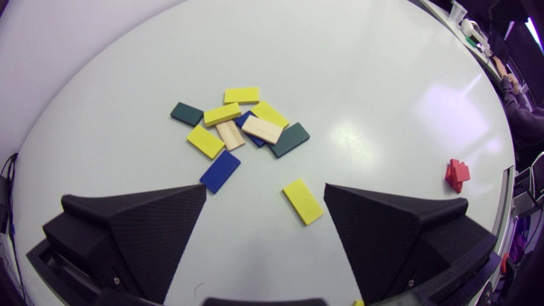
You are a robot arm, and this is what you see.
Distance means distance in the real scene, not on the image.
How much is the distance from the spot at <245, 165> to the spot at <281, 125>?
Answer: approx 6 centimeters
What's the depth of the blue brick at <220, 171> in this frame?
Answer: 19 centimeters, roughly.
How far would I have to move to get from the spot at <219, 218> to the spot at <235, 233> in a straight line?
Answer: Looks like 2 centimeters.
